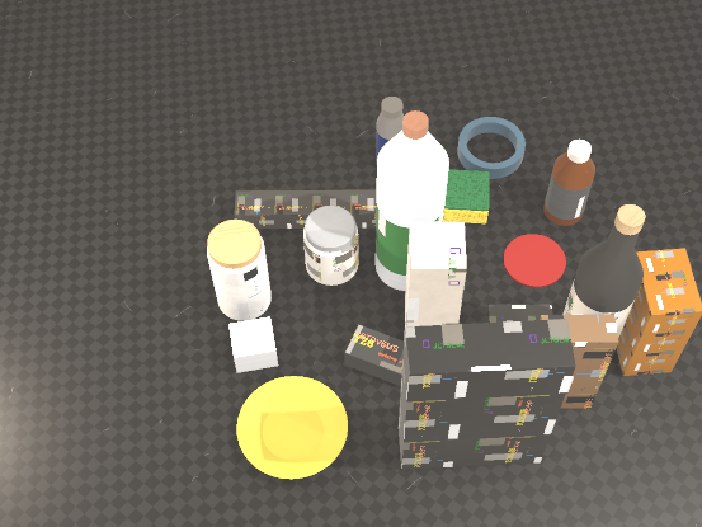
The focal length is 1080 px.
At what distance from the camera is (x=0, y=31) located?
1765mm

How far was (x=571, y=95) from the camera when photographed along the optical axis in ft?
5.50

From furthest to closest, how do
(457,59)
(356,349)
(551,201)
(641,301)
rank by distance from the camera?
1. (457,59)
2. (551,201)
3. (356,349)
4. (641,301)

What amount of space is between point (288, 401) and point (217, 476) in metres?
0.13

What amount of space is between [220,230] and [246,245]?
4.2 centimetres

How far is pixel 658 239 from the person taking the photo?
5.034 feet

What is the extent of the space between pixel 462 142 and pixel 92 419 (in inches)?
26.03

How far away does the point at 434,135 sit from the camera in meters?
1.64

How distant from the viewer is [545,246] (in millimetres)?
1525

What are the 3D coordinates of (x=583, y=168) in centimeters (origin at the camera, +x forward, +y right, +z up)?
(145.4, 31.1, 12.7)

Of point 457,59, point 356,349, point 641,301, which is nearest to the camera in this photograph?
point 641,301

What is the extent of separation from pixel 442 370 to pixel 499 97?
2.212 feet

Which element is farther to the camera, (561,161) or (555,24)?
(555,24)

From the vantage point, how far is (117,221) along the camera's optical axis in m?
1.56

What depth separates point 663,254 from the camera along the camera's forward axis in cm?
132.7

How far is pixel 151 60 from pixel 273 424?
26.34 inches

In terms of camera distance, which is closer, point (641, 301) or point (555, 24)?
point (641, 301)

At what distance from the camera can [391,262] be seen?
4.733ft

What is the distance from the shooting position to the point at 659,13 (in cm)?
176.8

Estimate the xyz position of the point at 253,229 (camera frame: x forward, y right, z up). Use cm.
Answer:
(137.3, -12.4, 4.4)

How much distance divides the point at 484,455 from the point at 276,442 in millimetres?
263

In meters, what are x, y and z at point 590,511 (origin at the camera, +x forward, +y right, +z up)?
(1.324, 0.294, -0.303)
